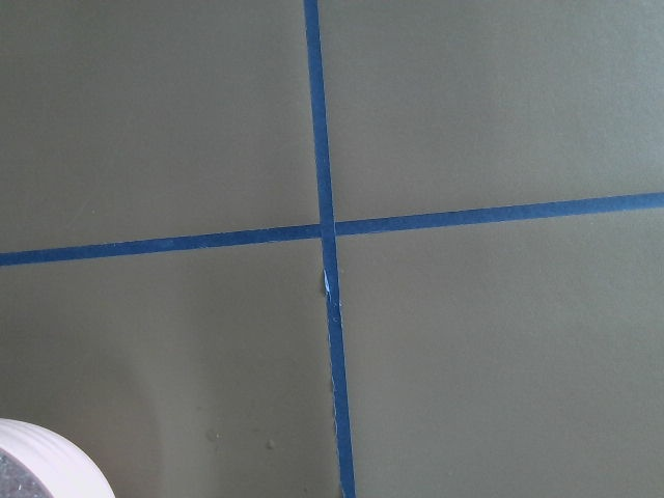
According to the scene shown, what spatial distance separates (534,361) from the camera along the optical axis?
0.329 meters

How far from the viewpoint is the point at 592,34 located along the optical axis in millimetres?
334

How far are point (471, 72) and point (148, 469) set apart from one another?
371 mm

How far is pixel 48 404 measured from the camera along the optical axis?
1.186 feet

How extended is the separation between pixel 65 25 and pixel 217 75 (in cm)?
13.1

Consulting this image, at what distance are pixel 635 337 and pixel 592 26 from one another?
0.713ft

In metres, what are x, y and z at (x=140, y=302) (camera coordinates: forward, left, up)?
(0.358, 0.144, -0.041)

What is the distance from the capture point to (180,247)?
35.7 cm

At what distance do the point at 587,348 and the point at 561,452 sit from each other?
7.3cm

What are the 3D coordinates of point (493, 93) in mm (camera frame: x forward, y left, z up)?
(339, -113, 109)

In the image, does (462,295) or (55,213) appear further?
(55,213)

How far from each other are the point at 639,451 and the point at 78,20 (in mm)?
515

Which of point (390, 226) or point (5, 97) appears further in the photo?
point (5, 97)

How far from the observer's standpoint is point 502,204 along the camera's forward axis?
0.335m

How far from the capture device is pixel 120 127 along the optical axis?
1.198ft

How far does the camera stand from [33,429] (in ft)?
0.980

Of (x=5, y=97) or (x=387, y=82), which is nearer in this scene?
(x=387, y=82)

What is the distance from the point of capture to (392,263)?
1.119 ft

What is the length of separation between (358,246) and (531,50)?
0.184 meters

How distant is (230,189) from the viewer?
35.5 cm

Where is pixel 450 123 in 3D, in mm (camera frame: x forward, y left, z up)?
(341, -83, 88)
